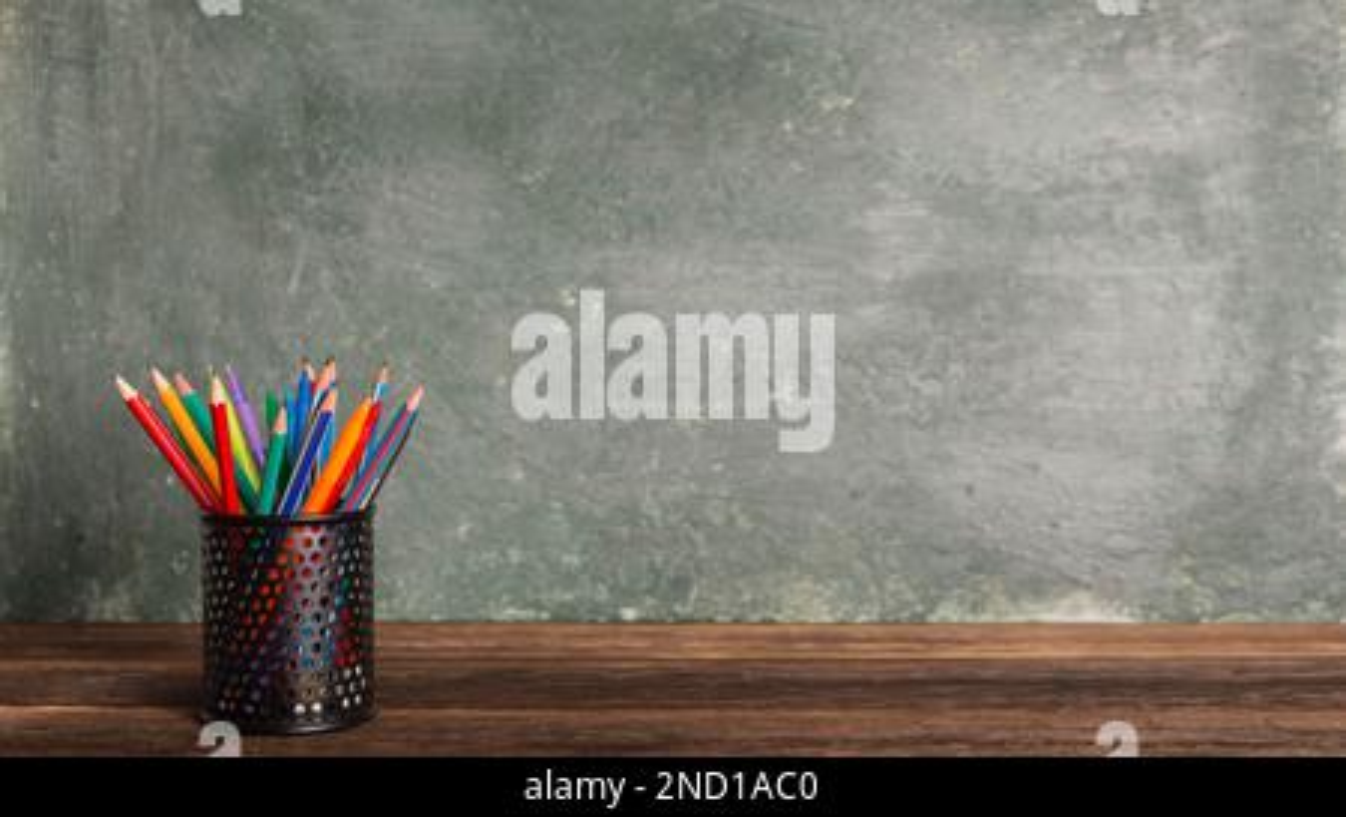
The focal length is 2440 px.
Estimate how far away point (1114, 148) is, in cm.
139.1
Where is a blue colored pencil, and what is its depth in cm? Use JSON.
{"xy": [306, 459], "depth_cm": 112.6}
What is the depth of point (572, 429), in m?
1.399
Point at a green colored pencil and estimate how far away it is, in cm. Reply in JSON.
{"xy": [210, 435], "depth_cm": 114.5}
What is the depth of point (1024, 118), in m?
1.390
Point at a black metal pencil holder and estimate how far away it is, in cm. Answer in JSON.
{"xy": [288, 620], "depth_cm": 110.9}
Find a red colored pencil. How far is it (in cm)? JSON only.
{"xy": [222, 447], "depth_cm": 111.9}
